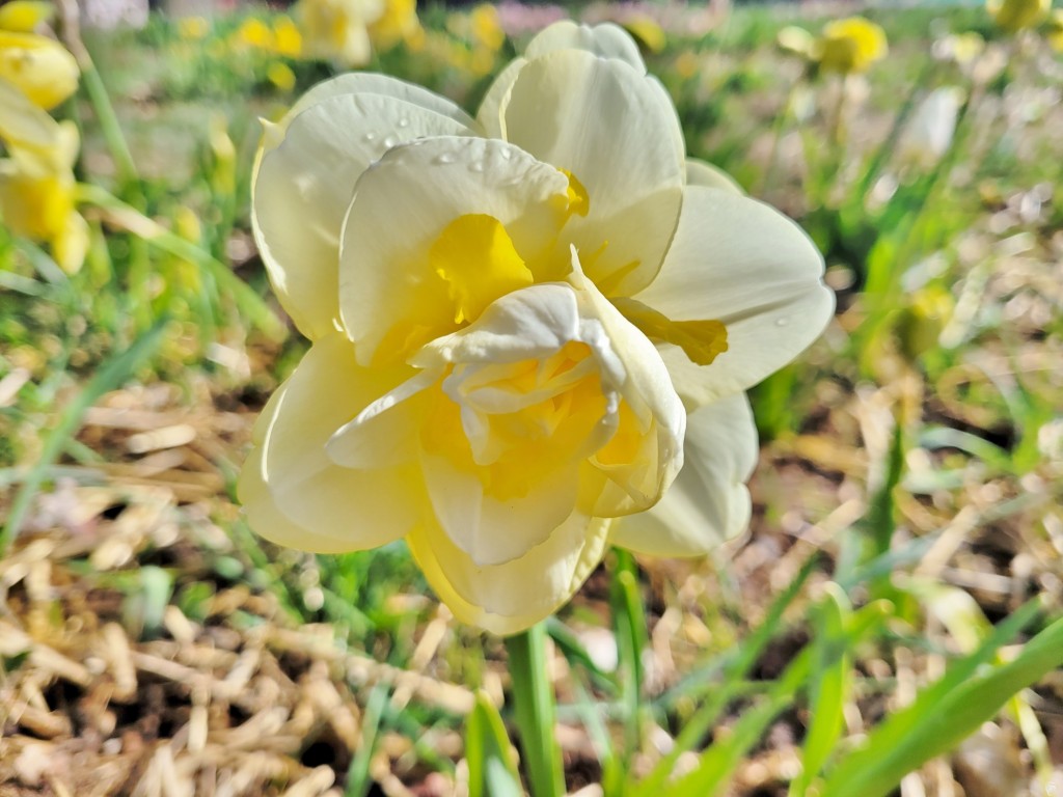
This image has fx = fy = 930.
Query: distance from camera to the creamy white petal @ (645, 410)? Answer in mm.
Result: 133 mm
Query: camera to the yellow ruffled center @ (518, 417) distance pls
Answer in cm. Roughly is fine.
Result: 14 cm
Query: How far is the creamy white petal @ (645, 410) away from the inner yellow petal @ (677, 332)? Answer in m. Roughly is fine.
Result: 0.02 m
